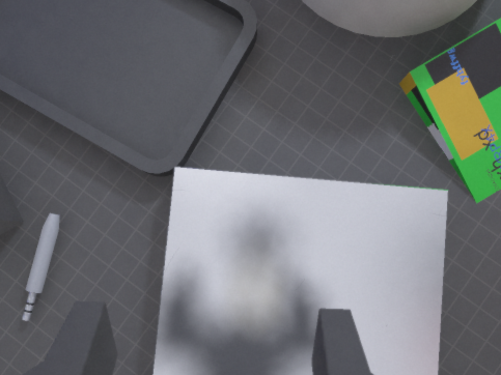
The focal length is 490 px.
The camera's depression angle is 84°.
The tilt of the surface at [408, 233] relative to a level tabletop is 0°.
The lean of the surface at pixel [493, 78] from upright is 76°.
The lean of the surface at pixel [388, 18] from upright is 0°.
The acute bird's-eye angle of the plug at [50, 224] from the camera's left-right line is 76°.
